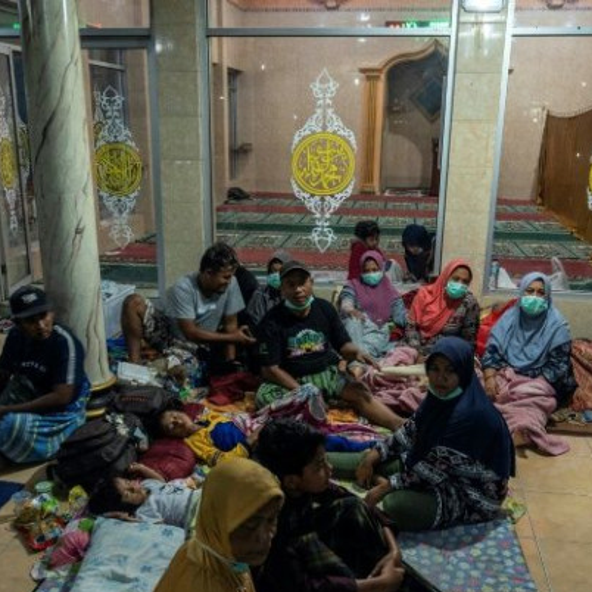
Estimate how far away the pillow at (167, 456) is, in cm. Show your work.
Edges: (138, 459), (196, 459)
Physical size: about 33.1 cm
Apparent size = 196 - 138 = 58 px
Focal length: about 730 px
Depth = focal length * physical size / apparent size = 730 * 33.1 / 58 = 416.6 cm
